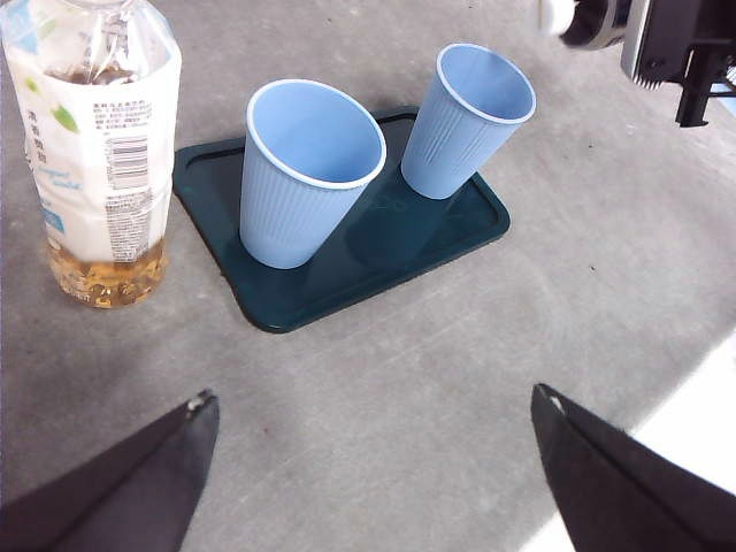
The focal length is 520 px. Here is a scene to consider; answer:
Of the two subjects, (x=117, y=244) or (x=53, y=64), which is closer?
(x=53, y=64)

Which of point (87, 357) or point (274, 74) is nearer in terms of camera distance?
point (87, 357)

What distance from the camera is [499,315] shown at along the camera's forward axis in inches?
17.06

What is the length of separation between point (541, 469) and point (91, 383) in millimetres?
299

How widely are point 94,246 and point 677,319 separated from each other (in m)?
0.506

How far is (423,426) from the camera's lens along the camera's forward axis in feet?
1.175

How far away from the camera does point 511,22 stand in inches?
27.55

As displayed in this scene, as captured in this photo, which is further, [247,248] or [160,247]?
[247,248]

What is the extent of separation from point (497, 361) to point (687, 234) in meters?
0.340

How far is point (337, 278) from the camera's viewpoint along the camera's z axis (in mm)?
390

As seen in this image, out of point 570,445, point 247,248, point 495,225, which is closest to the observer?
point 570,445

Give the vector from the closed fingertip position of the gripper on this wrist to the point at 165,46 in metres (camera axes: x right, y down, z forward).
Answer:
(-0.084, -0.120, 0.083)

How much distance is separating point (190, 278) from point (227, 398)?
0.282 feet

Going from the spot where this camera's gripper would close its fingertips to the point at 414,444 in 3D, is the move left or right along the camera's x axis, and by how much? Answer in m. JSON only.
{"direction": "right", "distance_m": 0.024}

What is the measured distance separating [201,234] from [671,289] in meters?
0.456

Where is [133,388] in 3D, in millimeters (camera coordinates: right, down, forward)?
(-140, 64, 303)

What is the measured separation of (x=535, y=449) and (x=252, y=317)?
0.223 meters

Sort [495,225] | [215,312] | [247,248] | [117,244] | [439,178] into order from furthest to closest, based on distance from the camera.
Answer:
[495,225] → [439,178] → [247,248] → [215,312] → [117,244]

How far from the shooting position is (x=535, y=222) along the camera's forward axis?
512 mm

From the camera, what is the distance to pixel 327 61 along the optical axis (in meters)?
0.519

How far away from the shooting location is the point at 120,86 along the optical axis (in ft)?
0.630

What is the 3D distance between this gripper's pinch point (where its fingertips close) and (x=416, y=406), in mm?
250

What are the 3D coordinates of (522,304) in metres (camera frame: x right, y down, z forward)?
(0.125, 0.024, 0.450)

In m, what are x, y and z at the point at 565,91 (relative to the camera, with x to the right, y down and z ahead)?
(0.237, -0.234, 0.661)

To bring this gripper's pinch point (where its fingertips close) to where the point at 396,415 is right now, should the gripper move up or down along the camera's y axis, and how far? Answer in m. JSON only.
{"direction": "down", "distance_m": 0.065}

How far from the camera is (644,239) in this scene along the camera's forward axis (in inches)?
22.11

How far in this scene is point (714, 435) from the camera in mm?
451
